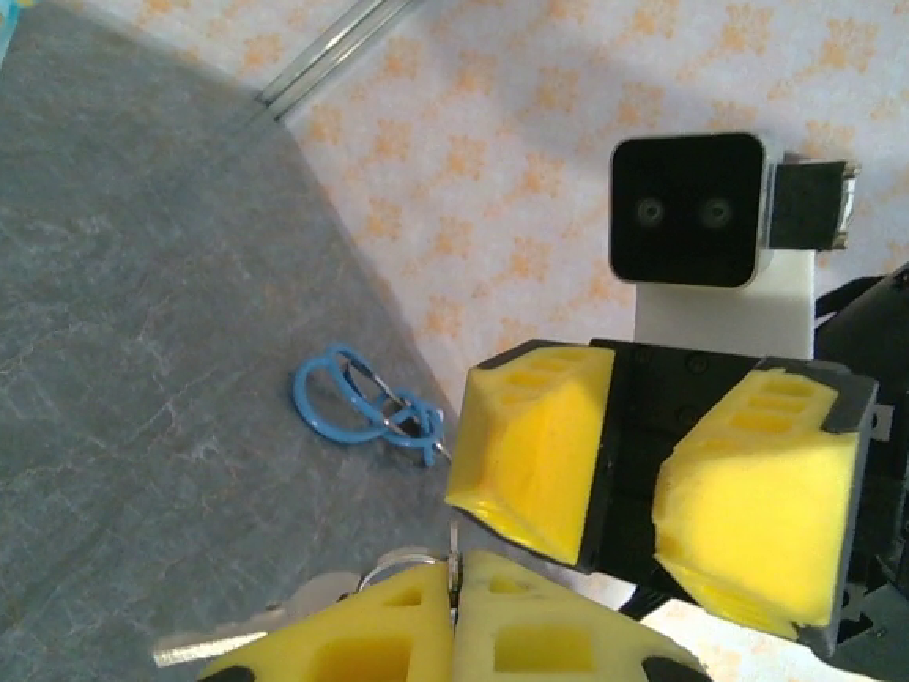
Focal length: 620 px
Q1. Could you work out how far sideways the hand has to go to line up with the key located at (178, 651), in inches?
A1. It comes to 5.0 inches left.

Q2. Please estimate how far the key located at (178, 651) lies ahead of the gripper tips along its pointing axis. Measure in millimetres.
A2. Roughly 118 millimetres.

